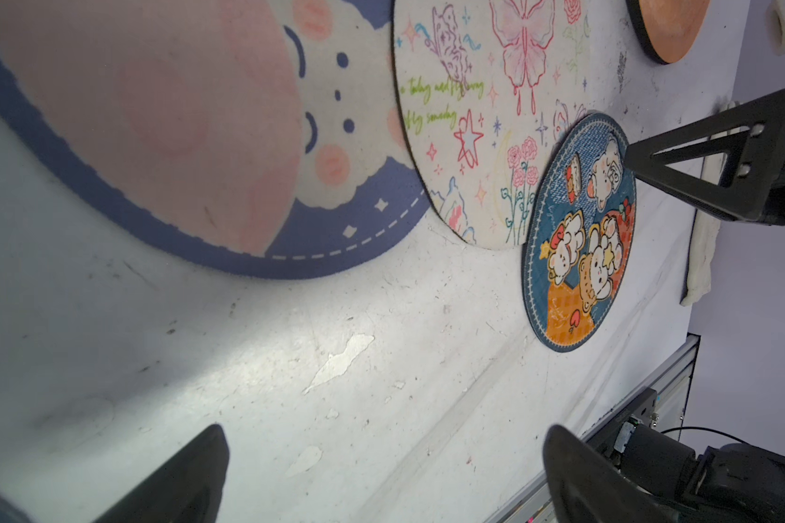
Which edge of the photo, right or left, is the blue coaster at x=576, y=254 nearer to?
=> right
In normalised coordinates running from -1 at the left edge to +1 at the right edge, is the blue coaster at x=576, y=254's horizontal coordinate negative or positive?
=> positive
